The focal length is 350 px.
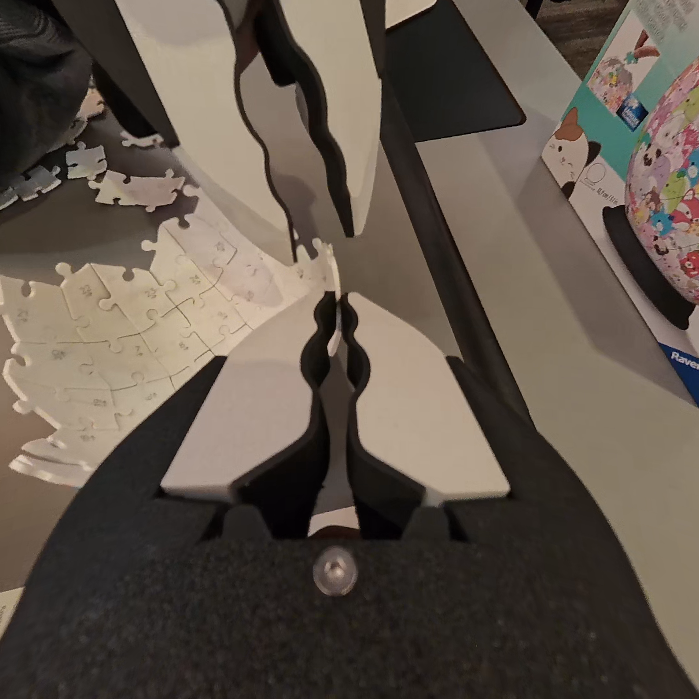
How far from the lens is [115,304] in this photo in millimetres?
169

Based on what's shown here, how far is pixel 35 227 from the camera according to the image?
23.0 cm

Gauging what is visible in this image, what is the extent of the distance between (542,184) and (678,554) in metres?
0.224

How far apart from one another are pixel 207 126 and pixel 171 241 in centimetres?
8.9

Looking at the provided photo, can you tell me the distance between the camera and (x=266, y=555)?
0.053 meters

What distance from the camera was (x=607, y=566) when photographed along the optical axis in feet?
0.188

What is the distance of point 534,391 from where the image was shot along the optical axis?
0.197m

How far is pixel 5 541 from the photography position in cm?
16.9

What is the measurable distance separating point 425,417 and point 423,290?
0.495 ft

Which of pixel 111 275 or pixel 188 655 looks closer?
pixel 188 655

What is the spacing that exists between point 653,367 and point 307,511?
7.94 inches

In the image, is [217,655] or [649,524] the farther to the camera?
[649,524]

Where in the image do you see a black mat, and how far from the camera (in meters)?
(443, 63), 0.294 meters

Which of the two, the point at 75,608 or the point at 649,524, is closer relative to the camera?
the point at 75,608

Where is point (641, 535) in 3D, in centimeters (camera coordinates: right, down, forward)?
(13.4, 8.4, 17.4)

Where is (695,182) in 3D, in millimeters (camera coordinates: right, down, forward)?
(162, -79, 166)

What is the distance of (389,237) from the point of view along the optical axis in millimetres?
231

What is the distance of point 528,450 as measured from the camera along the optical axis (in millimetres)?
73
